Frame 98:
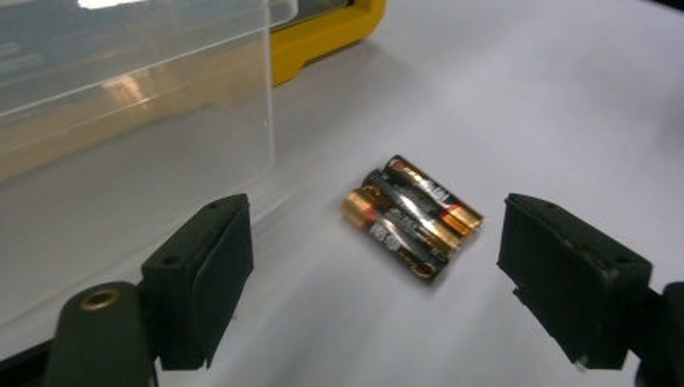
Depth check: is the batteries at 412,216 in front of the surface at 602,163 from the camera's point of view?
yes

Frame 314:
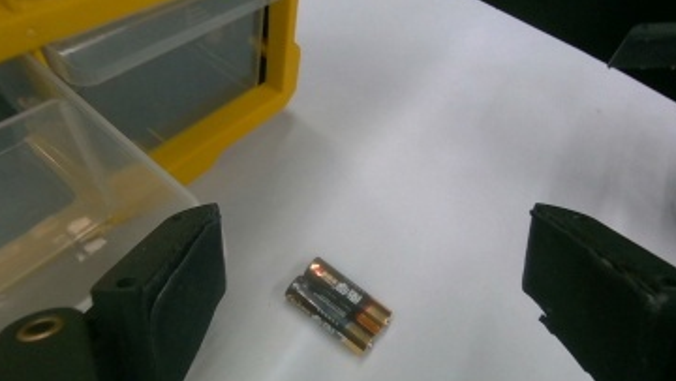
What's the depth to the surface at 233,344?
around 19.5 cm

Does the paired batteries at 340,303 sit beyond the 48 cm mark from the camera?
no

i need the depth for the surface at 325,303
around 20.3 cm

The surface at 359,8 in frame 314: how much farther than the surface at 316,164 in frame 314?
around 11.8 cm

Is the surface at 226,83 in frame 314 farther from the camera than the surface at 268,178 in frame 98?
yes

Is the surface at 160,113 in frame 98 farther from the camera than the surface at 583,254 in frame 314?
yes

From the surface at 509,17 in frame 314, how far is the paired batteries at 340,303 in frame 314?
around 37.4 cm

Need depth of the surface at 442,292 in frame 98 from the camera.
around 14.4 cm

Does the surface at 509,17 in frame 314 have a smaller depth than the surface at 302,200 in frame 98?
no

